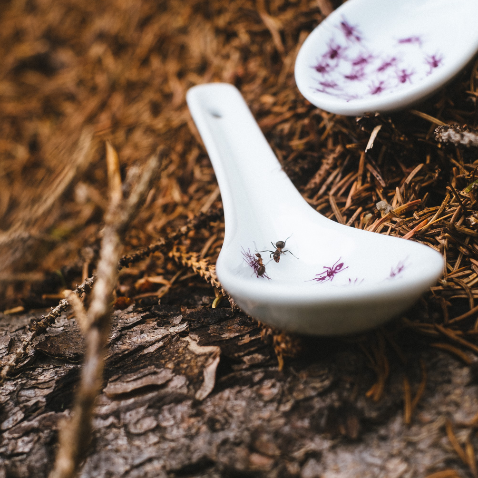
In this image, the depth of the white porcelain spoon located at [312, 243] is roughly 6.7 inches.
Measured from the camera, the surface at [352, 259] is 6.3 inches away.
Relative to the camera, the spoon handle sits at a depth of 7.8 inches.
